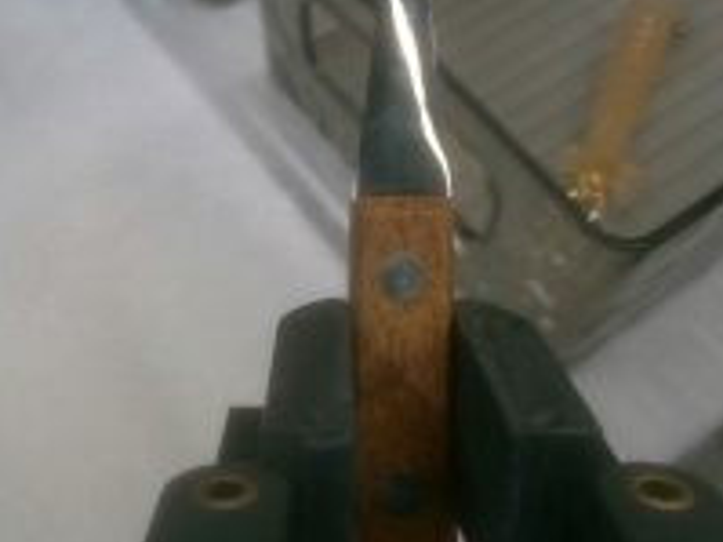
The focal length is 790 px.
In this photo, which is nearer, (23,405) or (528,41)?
(23,405)

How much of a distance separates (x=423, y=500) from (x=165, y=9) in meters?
0.261

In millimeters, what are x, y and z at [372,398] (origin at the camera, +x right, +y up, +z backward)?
(1, -14, -84)

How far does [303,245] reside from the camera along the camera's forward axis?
25.0 cm

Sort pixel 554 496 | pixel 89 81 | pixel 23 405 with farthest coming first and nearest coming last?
pixel 89 81, pixel 23 405, pixel 554 496

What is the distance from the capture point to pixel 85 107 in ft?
0.909

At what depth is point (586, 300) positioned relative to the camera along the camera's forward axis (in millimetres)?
187

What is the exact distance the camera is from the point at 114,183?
0.857ft

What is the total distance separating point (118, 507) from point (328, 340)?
5.97 inches

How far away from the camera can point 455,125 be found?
189mm

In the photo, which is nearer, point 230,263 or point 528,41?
point 230,263

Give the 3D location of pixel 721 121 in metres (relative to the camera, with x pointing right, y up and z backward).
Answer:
(0.122, 0.050, -0.275)

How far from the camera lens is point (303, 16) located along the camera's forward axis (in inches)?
9.01

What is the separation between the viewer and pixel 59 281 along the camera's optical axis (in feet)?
0.797

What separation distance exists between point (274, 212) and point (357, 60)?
0.061 m

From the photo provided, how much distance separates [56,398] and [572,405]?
7.39 inches

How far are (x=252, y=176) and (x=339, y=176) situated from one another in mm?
29

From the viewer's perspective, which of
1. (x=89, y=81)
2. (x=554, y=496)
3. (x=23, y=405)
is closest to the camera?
(x=554, y=496)

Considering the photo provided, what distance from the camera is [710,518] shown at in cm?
6.4

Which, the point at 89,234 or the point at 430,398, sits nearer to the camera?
the point at 430,398

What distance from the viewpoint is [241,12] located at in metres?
0.299

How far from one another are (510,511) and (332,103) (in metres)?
0.190

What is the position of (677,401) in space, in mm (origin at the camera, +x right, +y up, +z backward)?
(90, -37, -227)
